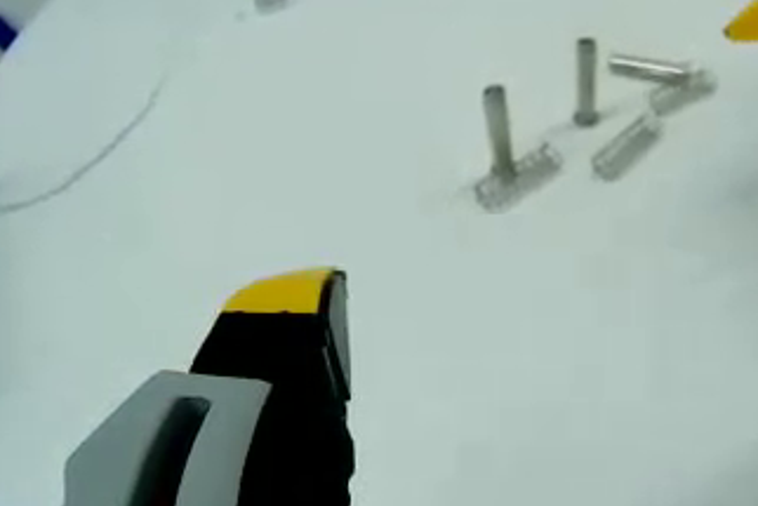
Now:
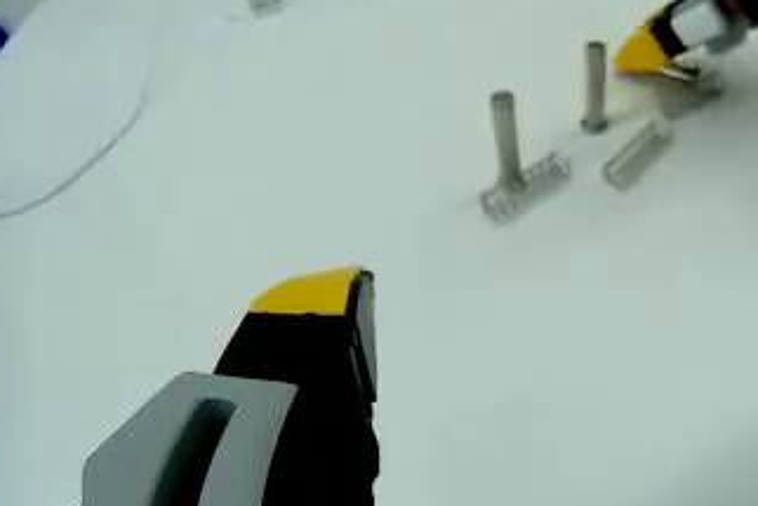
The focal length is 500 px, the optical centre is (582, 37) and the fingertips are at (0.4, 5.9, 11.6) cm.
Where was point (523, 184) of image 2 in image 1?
[515, 175]
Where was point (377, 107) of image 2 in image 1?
[376, 101]
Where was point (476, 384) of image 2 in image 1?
[463, 369]
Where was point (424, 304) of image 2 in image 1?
[416, 293]
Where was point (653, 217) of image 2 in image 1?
[645, 210]
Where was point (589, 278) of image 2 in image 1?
[577, 266]
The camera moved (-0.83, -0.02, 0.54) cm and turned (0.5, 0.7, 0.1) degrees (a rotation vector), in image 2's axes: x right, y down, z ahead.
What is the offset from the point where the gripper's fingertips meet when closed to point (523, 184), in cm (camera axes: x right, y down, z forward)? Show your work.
Same point in image 1: (515, 175)
Lens distortion: too large to triangulate
Estimated depth: about 25.8 cm
Right of the camera: about -3.1 cm
Down from the camera: about 7.9 cm
Offset = (right, down, depth) - fingertips = (-3.1, 7.9, 25.8) - (0.4, 5.9, 11.6) = (-3.5, 2.0, 14.2) cm
If I closed now, would that point be between the fingertips? no
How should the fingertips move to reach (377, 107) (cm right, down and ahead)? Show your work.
Same point in image 1: (376, 101)
Lens distortion: small
With the camera's turn undone = (376, 101) rotated by (-0.5, -0.7, -0.1) degrees = (369, 106)
Disparity in x = 369 - 377 = -8 px, too small to triangulate
Estimated depth: about 31.9 cm
Right of the camera: about -14.0 cm
Down from the camera: about 4.7 cm
Offset = (right, down, depth) - fingertips = (-14.0, 4.7, 31.9) - (0.4, 5.9, 11.6) = (-14.4, -1.2, 20.3) cm
If I closed now, would that point be between the fingertips? no
